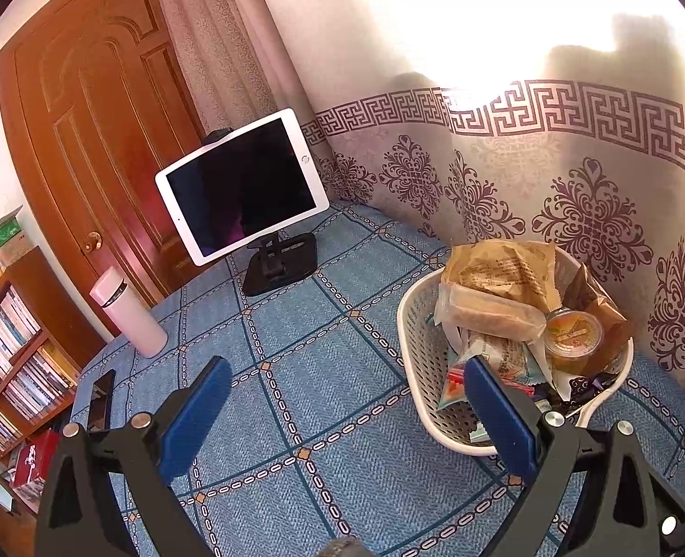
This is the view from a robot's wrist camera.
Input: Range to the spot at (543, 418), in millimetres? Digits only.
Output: 61
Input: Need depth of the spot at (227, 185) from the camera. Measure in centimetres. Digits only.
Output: 38.7
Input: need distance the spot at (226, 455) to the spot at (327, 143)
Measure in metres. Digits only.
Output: 0.536
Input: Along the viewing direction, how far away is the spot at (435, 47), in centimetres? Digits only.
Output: 18.6
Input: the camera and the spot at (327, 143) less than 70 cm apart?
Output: Yes
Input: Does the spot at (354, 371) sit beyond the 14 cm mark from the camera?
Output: Yes
